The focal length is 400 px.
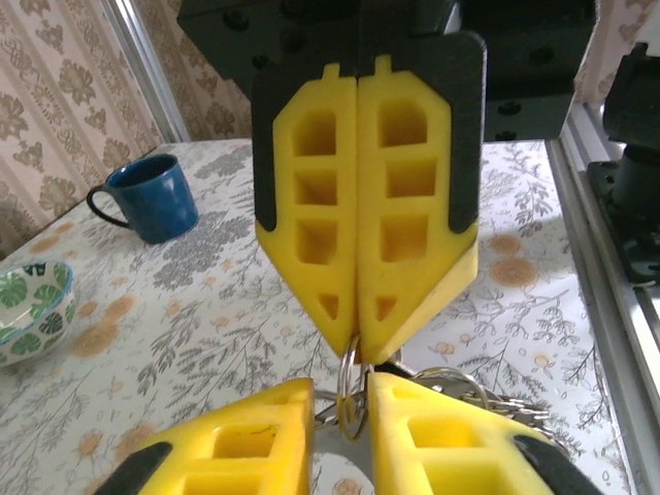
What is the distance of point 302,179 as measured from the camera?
93 millimetres

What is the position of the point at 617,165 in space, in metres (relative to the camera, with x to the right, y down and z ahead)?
(0.320, -0.093, 0.448)

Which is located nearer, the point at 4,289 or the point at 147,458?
the point at 147,458

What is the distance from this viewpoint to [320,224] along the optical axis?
9.2cm

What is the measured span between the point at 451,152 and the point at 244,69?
0.220 ft

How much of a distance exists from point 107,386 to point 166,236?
213mm

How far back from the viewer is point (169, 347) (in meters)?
0.362

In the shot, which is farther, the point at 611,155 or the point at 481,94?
the point at 611,155

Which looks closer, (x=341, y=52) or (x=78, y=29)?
(x=341, y=52)

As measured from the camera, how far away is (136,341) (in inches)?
14.75

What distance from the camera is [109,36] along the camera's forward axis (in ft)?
2.357

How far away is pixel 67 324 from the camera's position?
1.246ft

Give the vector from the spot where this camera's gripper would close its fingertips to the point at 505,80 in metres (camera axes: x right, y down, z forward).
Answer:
(0.047, -0.082, 0.020)

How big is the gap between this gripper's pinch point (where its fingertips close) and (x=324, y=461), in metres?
0.192

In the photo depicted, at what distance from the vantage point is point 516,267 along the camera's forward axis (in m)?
0.362

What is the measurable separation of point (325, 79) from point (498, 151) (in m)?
0.517

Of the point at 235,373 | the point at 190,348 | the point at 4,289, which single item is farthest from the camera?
the point at 4,289

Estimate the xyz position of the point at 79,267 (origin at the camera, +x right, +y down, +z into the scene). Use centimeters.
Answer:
(-31.7, 2.4, 49.8)

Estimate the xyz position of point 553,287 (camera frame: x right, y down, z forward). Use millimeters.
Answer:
(185, 33, 337)

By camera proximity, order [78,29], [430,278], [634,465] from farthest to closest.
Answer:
1. [78,29]
2. [634,465]
3. [430,278]

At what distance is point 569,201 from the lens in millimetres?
431

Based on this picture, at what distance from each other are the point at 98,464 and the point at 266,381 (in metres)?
0.129

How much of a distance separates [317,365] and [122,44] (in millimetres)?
739

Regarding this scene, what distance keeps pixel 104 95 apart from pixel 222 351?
1.984 feet

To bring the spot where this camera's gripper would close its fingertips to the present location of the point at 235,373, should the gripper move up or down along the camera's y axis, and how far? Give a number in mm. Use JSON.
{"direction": "down", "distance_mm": 68}

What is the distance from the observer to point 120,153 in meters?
0.752

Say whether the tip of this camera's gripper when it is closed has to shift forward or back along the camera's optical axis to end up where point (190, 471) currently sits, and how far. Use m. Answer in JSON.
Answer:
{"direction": "back", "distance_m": 0.035}
